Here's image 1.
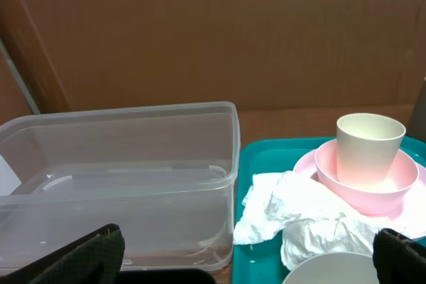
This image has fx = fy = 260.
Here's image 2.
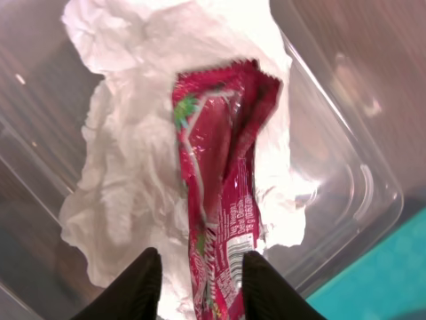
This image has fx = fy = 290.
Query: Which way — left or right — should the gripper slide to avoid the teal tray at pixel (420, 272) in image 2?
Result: left
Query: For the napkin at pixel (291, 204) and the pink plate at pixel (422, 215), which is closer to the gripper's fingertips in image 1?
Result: napkin
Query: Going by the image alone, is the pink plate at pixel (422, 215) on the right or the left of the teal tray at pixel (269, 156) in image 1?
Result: right
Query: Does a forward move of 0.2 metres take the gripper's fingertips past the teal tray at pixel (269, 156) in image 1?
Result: no
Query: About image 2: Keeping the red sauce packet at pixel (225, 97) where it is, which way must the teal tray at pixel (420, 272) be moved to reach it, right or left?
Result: left
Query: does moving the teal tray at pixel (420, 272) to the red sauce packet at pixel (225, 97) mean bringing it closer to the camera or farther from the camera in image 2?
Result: closer
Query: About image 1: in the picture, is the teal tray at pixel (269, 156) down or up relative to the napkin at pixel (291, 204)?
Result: up
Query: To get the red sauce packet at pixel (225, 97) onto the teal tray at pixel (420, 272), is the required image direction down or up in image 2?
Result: down
